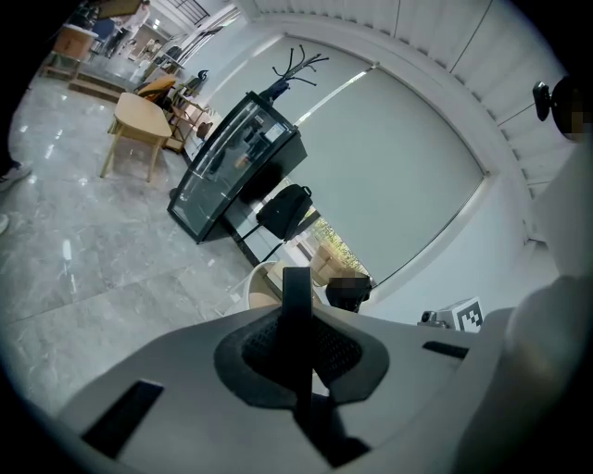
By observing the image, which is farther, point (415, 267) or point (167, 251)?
point (415, 267)

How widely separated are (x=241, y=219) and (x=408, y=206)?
1594 millimetres

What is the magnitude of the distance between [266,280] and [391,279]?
1.188 metres

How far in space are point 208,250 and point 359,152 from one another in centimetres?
164.6

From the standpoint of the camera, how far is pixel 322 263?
3.946 feet

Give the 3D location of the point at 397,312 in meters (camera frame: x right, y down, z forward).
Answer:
(0.742, 0.574, 0.815)

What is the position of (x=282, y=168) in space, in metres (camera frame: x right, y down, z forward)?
(-0.111, -0.505, 1.016)

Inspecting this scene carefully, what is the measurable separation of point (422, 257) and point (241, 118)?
1827 mm

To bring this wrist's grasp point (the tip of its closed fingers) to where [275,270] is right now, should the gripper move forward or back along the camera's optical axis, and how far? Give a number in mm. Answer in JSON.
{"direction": "forward", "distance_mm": 575}

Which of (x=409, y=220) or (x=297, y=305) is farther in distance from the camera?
(x=409, y=220)

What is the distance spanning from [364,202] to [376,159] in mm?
445

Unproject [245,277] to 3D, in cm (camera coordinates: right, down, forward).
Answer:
(-45.9, 38.5, 117.9)

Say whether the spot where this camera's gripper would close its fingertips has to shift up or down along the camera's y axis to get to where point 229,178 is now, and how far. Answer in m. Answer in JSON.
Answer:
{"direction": "up", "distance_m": 0.418}

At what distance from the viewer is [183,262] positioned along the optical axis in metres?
0.803

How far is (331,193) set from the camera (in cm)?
129.7

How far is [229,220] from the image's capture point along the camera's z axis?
1098mm

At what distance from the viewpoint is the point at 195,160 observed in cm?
77.0

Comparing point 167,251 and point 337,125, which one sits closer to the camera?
point 167,251

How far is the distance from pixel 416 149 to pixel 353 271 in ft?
4.564

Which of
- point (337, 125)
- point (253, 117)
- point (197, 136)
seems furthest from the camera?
point (197, 136)

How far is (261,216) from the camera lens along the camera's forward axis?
1.172 metres

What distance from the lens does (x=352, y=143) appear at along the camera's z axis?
1191 mm

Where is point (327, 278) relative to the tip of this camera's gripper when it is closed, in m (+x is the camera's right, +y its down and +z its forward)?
(0.272, 0.344, 1.105)

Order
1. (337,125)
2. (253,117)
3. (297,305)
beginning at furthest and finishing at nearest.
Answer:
(337,125), (253,117), (297,305)

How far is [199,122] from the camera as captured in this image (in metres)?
1.460

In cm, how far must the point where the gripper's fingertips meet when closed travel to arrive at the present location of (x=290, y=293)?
3.7

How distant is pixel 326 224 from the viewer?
1.382m
